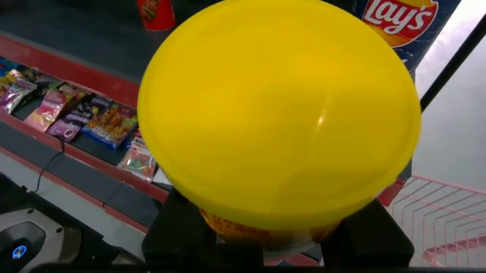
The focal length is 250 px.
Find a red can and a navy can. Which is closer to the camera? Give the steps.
Red can: at (154, 14), depth ≈ 45.7 cm
Navy can: at (407, 21), depth ≈ 18.1 cm
Depths: 18.1 < 45.7
Closer to the camera: navy can
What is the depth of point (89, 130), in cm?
82.3
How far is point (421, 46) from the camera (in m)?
0.189
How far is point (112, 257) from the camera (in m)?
0.330
